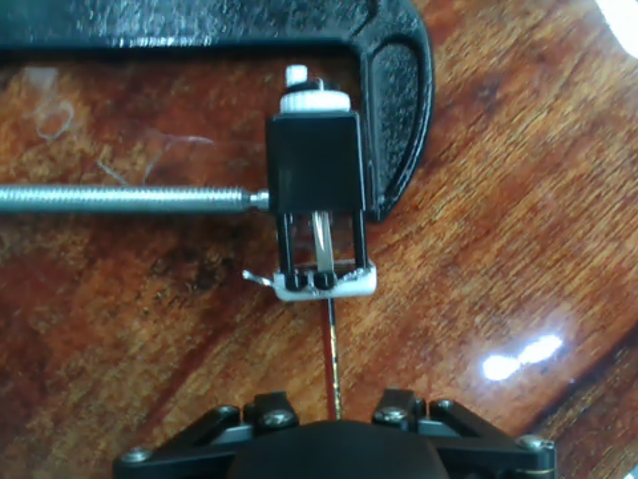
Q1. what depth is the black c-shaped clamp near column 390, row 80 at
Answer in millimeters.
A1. 321 millimetres

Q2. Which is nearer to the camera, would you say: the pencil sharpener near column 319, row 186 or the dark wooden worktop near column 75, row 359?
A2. The pencil sharpener

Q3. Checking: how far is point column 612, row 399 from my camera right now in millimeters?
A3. 338 millimetres

